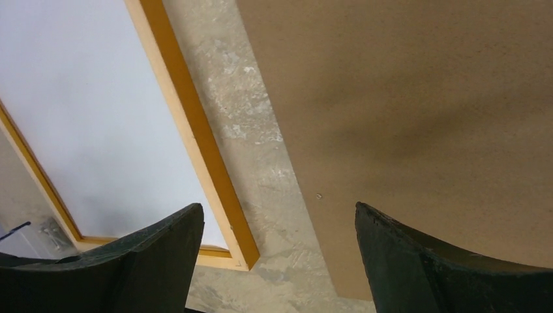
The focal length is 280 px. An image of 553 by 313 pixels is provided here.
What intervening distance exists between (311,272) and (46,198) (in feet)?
1.341

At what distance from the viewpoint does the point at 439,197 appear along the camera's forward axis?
171mm

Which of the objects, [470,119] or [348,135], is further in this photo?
[348,135]

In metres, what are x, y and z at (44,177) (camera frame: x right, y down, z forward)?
(-0.347, 0.024, 0.409)

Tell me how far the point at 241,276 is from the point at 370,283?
0.207m

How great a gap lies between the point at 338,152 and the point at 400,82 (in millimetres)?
57

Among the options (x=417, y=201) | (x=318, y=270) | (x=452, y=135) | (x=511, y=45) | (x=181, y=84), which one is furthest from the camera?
(x=318, y=270)

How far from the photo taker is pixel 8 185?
0.502 meters

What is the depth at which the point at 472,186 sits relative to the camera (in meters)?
0.160

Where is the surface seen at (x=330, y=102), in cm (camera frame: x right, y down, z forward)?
(3.0, -3.6, 17.6)

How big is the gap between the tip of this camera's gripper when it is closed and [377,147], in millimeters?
75

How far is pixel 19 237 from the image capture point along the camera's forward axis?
45.8cm

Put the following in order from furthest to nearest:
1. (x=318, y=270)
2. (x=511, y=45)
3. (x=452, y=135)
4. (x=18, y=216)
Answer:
1. (x=18, y=216)
2. (x=318, y=270)
3. (x=452, y=135)
4. (x=511, y=45)

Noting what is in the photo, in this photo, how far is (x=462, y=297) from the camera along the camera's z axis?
0.061m

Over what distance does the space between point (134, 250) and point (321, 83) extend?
135 mm

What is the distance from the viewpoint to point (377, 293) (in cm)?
11.3

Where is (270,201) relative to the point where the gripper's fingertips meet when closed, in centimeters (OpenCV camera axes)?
(-0.7, 0.8, 8.7)

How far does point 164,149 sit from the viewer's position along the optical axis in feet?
0.882

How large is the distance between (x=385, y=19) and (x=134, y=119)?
0.234 meters

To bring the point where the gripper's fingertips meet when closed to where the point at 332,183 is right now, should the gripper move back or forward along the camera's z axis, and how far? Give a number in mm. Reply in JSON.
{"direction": "forward", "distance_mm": 52}

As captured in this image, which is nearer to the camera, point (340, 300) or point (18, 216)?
point (340, 300)

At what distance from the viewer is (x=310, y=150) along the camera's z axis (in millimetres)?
197

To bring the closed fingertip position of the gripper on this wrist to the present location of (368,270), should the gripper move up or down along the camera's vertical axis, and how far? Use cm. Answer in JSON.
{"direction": "down", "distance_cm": 2.3}

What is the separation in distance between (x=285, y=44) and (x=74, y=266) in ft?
0.499

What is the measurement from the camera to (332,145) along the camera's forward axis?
0.616 feet

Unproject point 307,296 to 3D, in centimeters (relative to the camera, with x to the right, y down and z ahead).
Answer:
(2.4, 12.8, 26.5)

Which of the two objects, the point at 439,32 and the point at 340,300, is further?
the point at 340,300
